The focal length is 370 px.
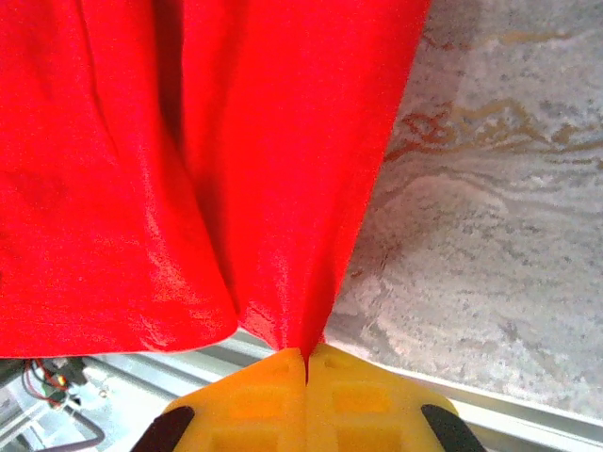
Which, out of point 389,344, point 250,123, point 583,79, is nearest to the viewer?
point 583,79

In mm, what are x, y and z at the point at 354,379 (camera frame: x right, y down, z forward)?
(10, 30, 73)

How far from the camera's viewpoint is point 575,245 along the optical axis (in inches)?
3.37

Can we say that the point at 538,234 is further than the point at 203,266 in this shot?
No

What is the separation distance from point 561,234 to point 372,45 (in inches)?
2.45

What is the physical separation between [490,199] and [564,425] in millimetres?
78

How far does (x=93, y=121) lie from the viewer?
0.125 meters

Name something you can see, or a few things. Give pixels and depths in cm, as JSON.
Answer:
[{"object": "t-shirt", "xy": [236, 152], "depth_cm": 11.1}]

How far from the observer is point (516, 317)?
10.1 cm

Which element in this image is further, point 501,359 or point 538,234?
point 501,359

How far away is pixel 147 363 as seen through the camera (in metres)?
0.258

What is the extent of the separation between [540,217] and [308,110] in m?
0.062

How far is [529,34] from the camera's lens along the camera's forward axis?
0.241ft

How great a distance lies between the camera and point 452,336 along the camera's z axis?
0.114m

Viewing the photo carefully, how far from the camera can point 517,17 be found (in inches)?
2.88

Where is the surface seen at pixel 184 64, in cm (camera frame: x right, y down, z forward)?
(-3.2, -4.4, 10.0)

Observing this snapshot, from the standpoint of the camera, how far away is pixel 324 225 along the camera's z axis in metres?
0.098

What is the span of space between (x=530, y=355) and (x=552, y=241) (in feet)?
0.121
